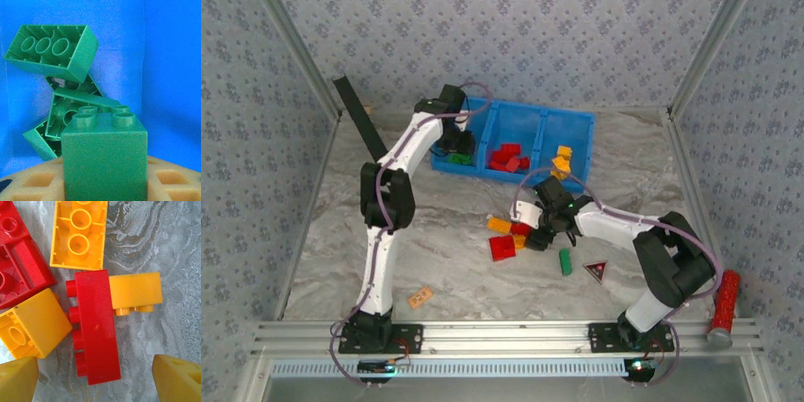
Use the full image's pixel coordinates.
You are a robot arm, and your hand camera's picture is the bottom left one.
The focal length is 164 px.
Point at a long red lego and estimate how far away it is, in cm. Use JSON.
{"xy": [95, 326], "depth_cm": 9.1}
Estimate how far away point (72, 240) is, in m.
0.10
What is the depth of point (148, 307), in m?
0.10
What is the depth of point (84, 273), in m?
0.09
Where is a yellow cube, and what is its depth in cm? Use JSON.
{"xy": [32, 322], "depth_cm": 8.5}
